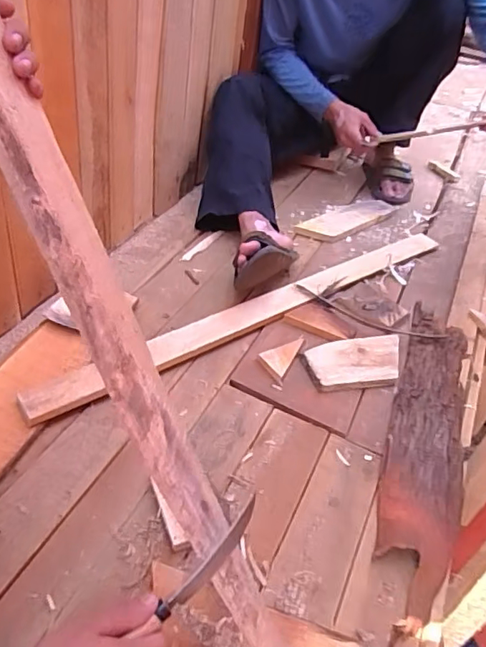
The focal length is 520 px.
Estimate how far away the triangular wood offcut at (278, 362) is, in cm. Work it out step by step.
Endpoints: (304, 338), (276, 382)
Actual size: about 8.7 cm
Size in pixels = sqrt((304 - 276)^2 + (382 - 338)^2) = 52 px
Depth = focal length * actual size / size in pixels = 520 * 8.7 / 52 = 87.0 cm
